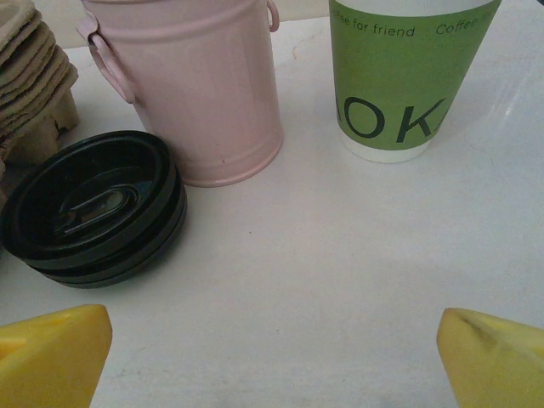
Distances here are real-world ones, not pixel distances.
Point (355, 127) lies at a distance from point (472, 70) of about 14.4 centimetres.
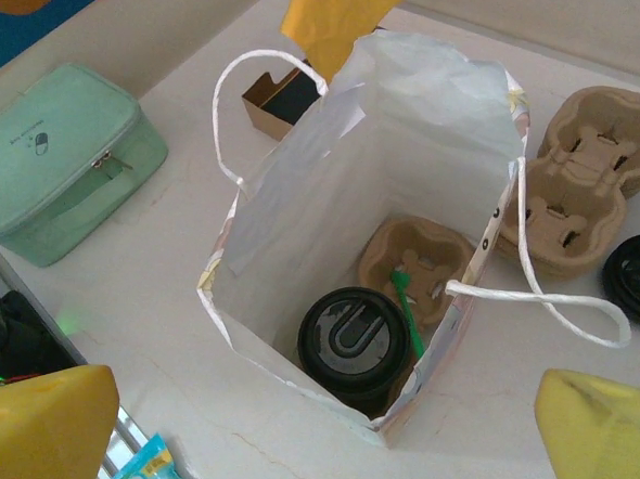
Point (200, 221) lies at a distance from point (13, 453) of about 51.8 centimetres.
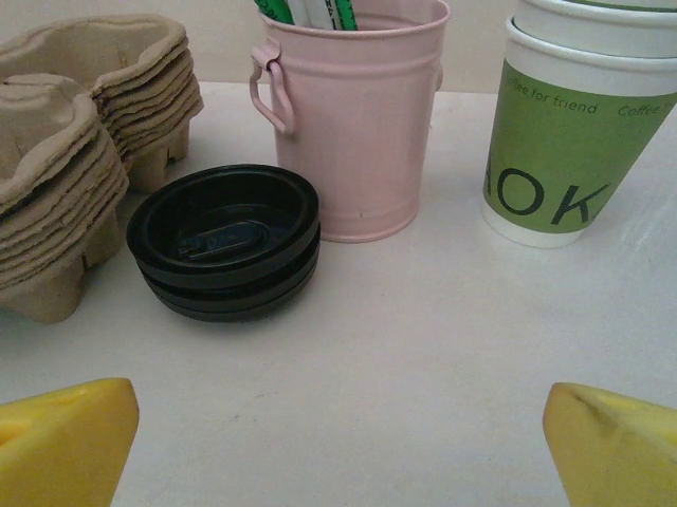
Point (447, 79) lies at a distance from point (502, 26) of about 7.0 centimetres.
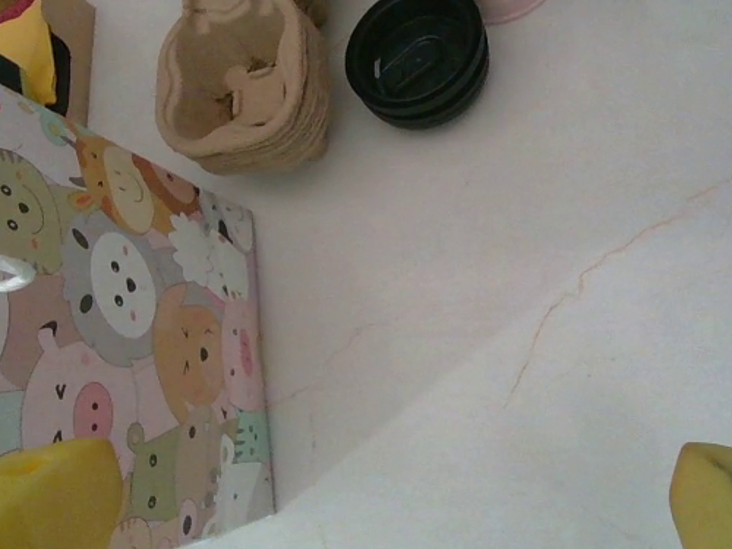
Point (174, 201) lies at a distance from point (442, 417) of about 20.0 centimetres.
